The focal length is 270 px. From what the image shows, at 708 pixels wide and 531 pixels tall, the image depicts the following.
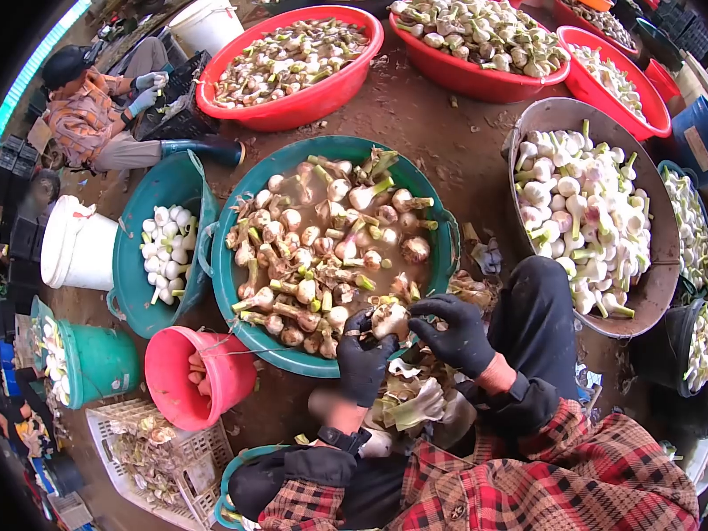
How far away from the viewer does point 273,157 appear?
63.2cm

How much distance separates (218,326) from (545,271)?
0.916 metres

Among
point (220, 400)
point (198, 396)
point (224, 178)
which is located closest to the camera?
point (220, 400)

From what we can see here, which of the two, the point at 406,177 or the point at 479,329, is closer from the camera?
the point at 479,329

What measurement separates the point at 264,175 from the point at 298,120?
0.866ft

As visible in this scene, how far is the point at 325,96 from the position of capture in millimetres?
686

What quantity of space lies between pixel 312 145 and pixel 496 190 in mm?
535

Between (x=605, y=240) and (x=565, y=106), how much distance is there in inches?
16.39

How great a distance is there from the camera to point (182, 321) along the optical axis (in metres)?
0.810

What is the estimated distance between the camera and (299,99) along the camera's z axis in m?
0.643

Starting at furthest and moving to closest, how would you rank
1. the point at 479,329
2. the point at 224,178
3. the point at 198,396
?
1. the point at 224,178
2. the point at 198,396
3. the point at 479,329

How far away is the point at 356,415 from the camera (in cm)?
31.2

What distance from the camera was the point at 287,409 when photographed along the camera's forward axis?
692 millimetres

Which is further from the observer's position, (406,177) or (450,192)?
(450,192)

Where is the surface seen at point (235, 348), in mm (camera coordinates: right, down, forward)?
(-294, 199, 599)

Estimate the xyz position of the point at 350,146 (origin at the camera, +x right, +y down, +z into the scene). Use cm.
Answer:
(-1.2, -28.6, 61.1)

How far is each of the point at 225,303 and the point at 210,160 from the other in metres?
0.552

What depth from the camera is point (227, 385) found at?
53.8cm

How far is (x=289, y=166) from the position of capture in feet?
2.141

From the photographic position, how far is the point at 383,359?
333 mm

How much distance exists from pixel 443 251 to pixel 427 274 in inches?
2.51

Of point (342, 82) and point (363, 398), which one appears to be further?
point (342, 82)

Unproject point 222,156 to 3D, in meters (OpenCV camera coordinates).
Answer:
(-0.441, -0.361, 0.774)
